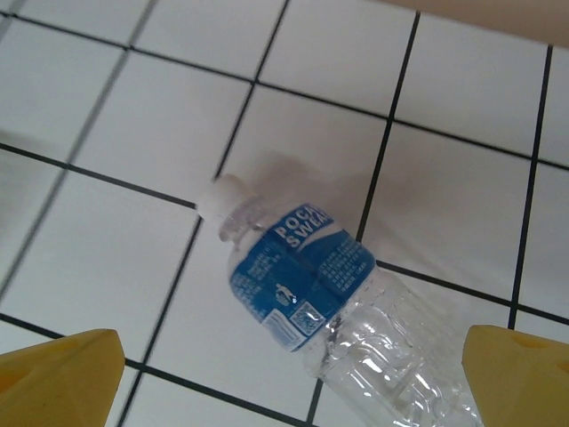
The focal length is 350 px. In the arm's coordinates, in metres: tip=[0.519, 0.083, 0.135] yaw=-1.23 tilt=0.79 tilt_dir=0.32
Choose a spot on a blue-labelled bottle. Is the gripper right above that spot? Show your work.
Blue-labelled bottle: at (302, 285)
Spot straight below the gripper: (288, 342)
Offset right in the picture ≈ 0.006 m
Offset up in the picture ≈ 0.024 m
Picture right, in the arm's axes = (cos(yaw), sin(yaw)) = (cos(-1.23), sin(-1.23)) = (0.334, -0.942)
Picture up, in the arm's axes = (-sin(yaw), cos(yaw)) = (0.942, 0.334)
Move = offset right × picture right + offset up × picture up = 0.006 × (0.334, -0.942) + 0.024 × (0.942, 0.334) = (0.025, 0.002) m
Goal = tip + move = (0.519, 0.083) + (0.025, 0.002) = (0.544, 0.085) m
Length of the move = √(0.025² + 0.002²) = 0.025 m
Lined up (within 0.02 m)? 0.025 ≥ 0.02, so no
